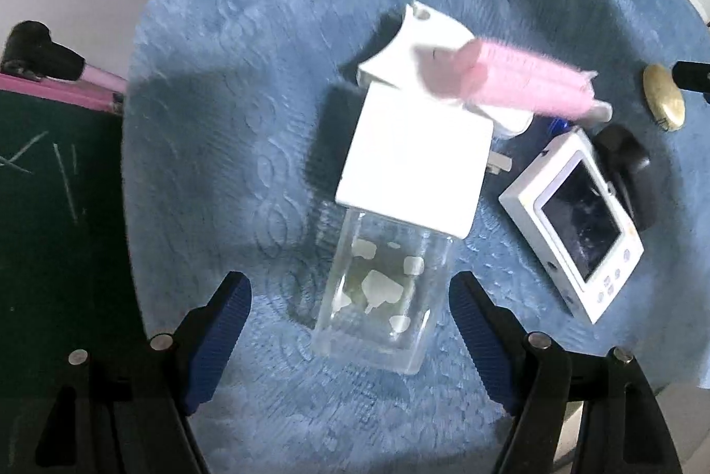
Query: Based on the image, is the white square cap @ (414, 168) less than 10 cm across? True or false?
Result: True
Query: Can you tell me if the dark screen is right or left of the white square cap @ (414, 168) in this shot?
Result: Right
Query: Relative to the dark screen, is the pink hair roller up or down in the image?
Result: Up
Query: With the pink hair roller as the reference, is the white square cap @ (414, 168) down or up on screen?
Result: Down
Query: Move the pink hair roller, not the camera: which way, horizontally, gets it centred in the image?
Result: Left
